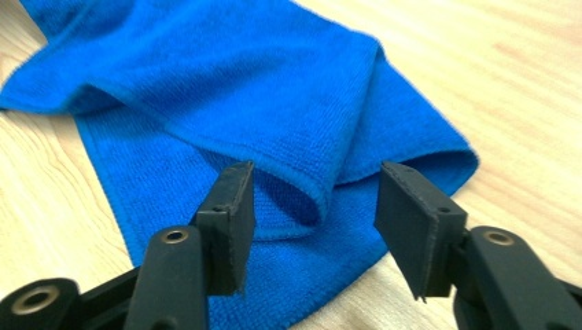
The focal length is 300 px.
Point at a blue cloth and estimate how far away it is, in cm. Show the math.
Pixel: (199, 85)
Edges: (112, 209), (324, 19)
Size in pixels = √((324 - 112)² + (209 - 19)²) = 285 px
Real size ≈ 17.1 cm
Distance = focal length · real size / size in pixels = 300 · 17.1 / 285 = 18.0 cm
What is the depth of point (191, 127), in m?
0.161
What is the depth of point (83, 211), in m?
0.141
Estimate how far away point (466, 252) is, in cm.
6.4
